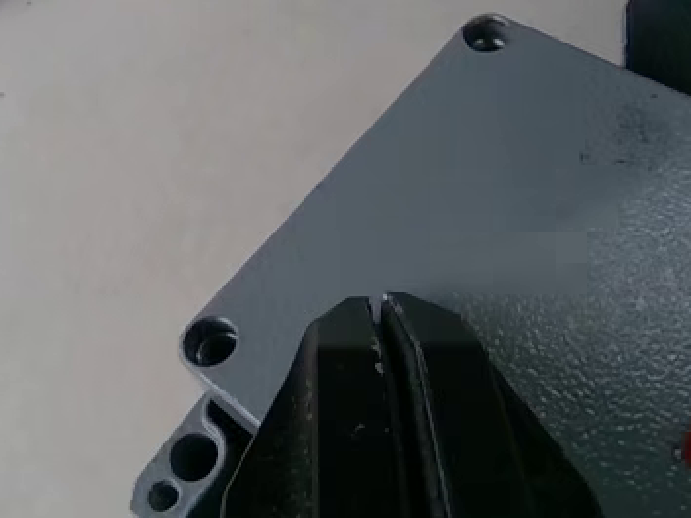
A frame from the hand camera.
* **the grey lid at (x=601, y=285) distance from the spot at pixel (x=317, y=352):** 4.7 cm
* **the spot at pixel (x=631, y=248) or the spot at pixel (x=672, y=48) in front:** the spot at pixel (x=631, y=248)
* **the grey box at (x=177, y=479) camera distance:** 10.7 cm
* **depth at the grey lid at (x=601, y=285):** 10.7 cm
* **the spot at pixel (x=77, y=487) distance from viewpoint:** 15.9 cm
* **the spot at pixel (x=332, y=28) depth estimate:** 21.3 cm
